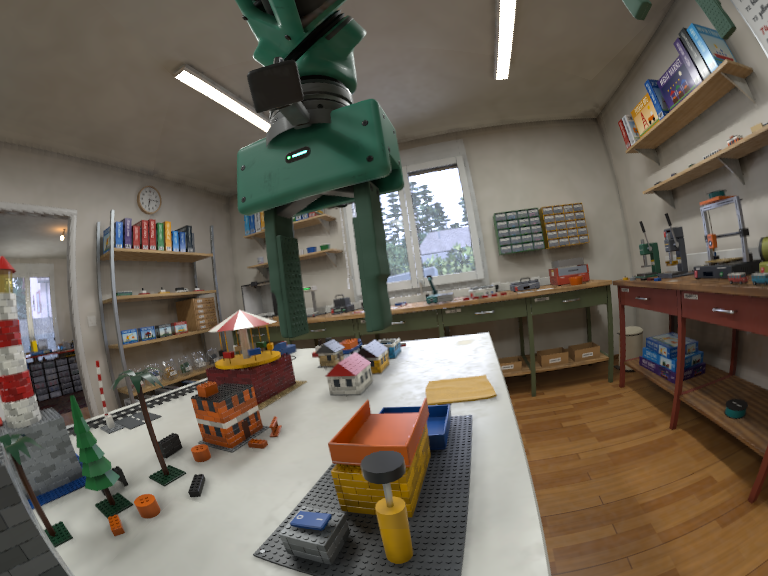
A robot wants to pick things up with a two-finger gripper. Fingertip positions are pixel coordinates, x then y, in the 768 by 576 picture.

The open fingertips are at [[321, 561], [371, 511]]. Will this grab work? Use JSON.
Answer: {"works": false, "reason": "blocked"}

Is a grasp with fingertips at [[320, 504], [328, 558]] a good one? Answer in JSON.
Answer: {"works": false, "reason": "blocked"}

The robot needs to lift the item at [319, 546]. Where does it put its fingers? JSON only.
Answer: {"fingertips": [[311, 566], [350, 518]]}

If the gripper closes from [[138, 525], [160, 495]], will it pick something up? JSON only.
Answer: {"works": true}

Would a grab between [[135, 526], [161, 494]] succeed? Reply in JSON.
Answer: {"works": true}

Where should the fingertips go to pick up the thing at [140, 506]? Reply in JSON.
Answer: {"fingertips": [[132, 515], [165, 503]]}

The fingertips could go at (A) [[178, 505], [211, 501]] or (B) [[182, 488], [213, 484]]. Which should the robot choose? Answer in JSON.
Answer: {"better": "B", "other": "misses"}

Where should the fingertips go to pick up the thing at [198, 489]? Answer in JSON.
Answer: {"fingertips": [[186, 487], [210, 485]]}

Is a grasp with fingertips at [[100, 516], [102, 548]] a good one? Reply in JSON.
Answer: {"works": false, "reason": "misses"}

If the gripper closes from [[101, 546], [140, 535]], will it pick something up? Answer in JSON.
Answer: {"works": false, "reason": "misses"}

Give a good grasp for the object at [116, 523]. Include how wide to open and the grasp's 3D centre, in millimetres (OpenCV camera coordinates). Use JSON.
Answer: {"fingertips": [[105, 531], [129, 523]], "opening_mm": 38, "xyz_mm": [-315, 283, 181]}

